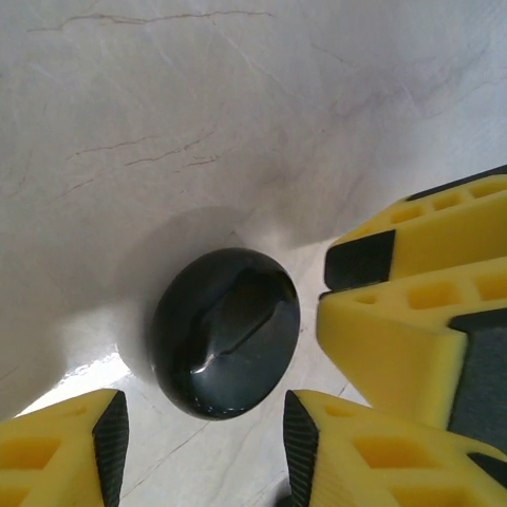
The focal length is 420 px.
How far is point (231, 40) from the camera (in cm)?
11.4
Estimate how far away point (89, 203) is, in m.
0.097
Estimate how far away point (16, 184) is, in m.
0.085
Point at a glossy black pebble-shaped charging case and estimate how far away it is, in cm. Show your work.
Location: (225, 331)
Edge pixels: (226, 248), (226, 418)
Apparent size = 418 - 248 = 170 px
True size ~ 4.6 cm
Depth = focal length * true size / apparent size = 420 * 4.6 / 170 = 11.4 cm
